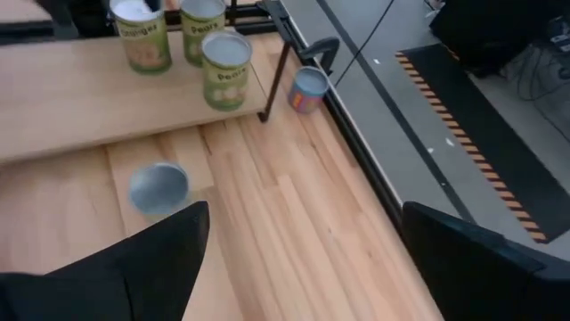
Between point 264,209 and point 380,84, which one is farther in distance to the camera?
point 380,84

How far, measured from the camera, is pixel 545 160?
6.198ft

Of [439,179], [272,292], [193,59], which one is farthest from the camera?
[439,179]

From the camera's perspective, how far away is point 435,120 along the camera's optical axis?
1.840m

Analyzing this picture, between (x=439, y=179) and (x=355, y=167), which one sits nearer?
(x=355, y=167)

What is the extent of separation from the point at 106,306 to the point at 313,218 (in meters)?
0.420

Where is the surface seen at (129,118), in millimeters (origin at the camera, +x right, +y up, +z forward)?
(-223, 65, 420)

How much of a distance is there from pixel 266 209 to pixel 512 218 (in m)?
1.777

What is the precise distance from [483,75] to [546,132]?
22.90 inches

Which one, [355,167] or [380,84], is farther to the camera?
[380,84]

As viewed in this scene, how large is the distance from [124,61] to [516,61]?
282.1 centimetres

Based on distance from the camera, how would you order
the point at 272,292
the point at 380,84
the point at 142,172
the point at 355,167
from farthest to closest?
the point at 380,84
the point at 355,167
the point at 272,292
the point at 142,172

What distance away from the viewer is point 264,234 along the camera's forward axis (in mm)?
431

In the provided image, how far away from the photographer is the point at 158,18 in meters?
0.396

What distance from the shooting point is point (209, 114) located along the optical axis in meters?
0.453

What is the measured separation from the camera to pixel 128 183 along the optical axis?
1.387 ft

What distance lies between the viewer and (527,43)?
1.914 meters

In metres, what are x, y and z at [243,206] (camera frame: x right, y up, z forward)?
(-0.060, -0.067, 0.444)

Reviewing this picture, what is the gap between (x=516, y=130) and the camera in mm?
1964

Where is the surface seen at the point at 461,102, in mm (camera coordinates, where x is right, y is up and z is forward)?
(1236, 419, 1980)

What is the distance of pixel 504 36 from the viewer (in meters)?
1.909

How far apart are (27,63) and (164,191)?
1.029 feet

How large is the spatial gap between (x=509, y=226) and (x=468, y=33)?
138.8 centimetres
